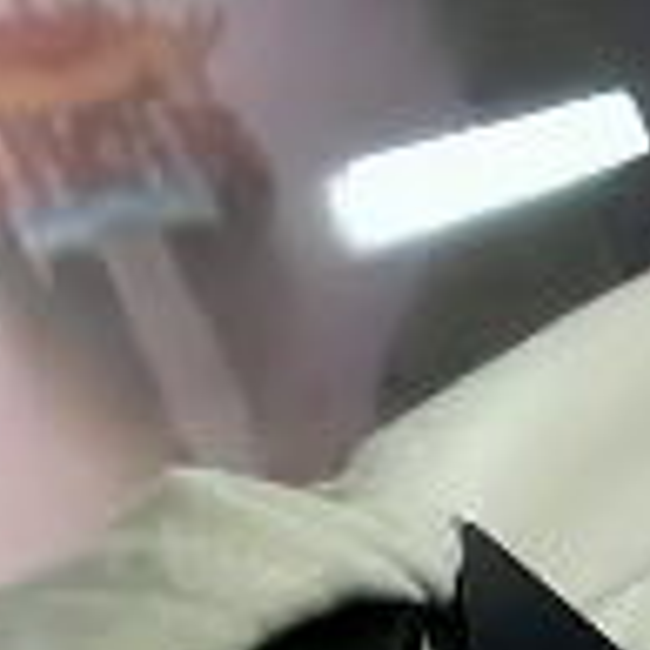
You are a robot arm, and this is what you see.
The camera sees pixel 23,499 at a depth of 0.549 m.
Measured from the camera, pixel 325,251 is 0.676 m away.
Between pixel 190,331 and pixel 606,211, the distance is 0.276 m.
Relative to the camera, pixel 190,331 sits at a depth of 0.618 m.
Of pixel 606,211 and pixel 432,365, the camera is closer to pixel 432,365.
